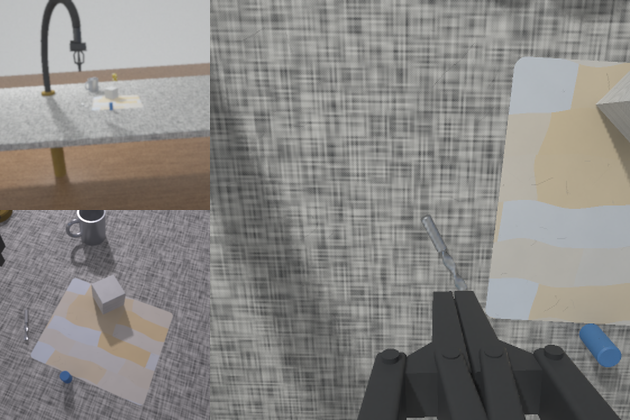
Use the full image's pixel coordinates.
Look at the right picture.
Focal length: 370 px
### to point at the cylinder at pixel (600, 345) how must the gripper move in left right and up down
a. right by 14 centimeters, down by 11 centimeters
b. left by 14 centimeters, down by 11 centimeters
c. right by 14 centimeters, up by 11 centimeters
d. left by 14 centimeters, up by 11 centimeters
a

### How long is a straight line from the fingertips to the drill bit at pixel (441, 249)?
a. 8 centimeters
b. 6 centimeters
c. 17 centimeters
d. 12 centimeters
c

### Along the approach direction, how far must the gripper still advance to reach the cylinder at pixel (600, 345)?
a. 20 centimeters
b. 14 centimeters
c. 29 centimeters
b

